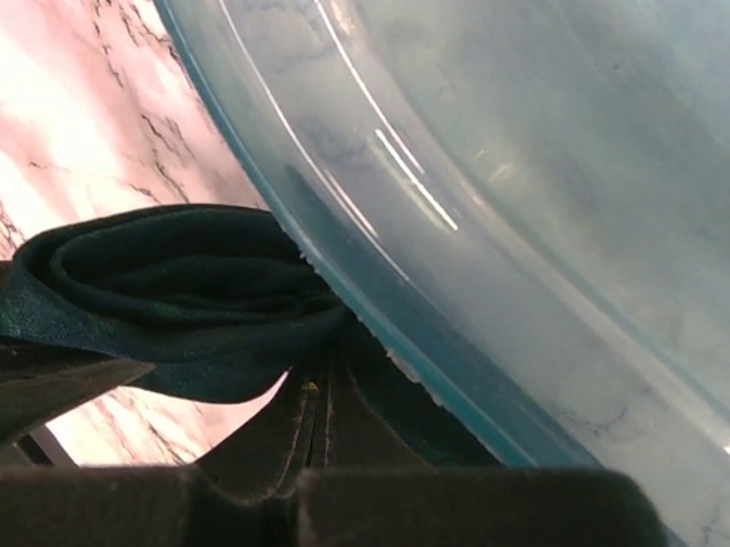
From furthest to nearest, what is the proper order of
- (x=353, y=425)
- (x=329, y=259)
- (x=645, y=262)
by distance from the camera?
(x=329, y=259) > (x=645, y=262) > (x=353, y=425)

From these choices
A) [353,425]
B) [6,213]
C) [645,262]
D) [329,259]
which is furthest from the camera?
[6,213]

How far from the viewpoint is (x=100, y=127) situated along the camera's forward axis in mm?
175

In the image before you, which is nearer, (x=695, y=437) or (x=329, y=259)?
(x=695, y=437)

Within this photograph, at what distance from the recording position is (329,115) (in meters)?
0.137

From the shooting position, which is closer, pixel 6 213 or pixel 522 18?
pixel 522 18

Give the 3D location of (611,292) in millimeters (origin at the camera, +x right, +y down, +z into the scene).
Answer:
(50, 4, 120)

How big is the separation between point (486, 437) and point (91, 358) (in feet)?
0.306

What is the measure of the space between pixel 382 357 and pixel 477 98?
0.211 feet

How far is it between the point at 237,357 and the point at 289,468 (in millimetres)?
46

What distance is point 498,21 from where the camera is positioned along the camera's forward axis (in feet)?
0.373

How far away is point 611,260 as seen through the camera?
11.8 centimetres

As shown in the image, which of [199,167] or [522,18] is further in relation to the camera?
[199,167]

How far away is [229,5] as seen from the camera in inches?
5.51

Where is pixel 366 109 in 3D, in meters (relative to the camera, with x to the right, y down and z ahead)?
(0.000, -0.037, 0.133)

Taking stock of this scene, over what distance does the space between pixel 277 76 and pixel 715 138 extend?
0.093m

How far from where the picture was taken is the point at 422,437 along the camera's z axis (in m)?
0.144

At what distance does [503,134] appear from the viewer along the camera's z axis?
12.0cm

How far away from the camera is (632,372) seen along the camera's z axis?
123 mm

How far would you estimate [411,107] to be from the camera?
5.02 inches

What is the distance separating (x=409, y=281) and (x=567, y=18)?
0.211 ft

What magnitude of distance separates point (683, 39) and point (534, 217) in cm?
4.0

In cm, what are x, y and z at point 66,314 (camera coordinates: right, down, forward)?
(-4.6, 0.6, 8.9)
